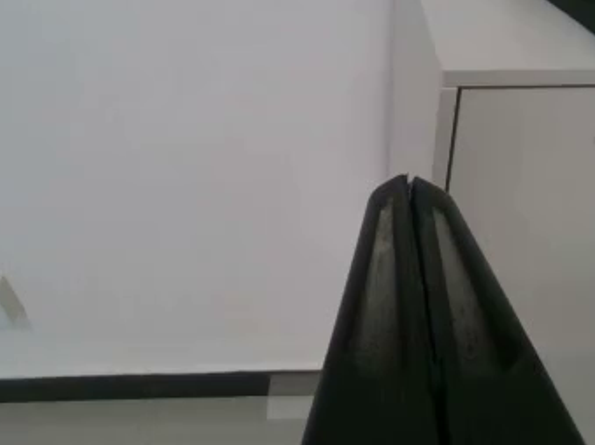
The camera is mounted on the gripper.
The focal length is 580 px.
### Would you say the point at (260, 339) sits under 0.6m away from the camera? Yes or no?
No

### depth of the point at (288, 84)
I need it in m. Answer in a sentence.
In this image, the depth of the point at (288, 84) is roughly 0.605m.

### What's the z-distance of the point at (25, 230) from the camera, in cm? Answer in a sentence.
The depth of the point at (25, 230) is 75.9cm.

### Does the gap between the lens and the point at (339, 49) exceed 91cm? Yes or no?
No

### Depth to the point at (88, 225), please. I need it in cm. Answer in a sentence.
The point at (88, 225) is at a depth of 74.8cm.

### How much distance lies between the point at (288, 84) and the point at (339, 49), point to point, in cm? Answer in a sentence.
The estimated distance from the point at (339, 49) to the point at (288, 84) is 6.6cm.

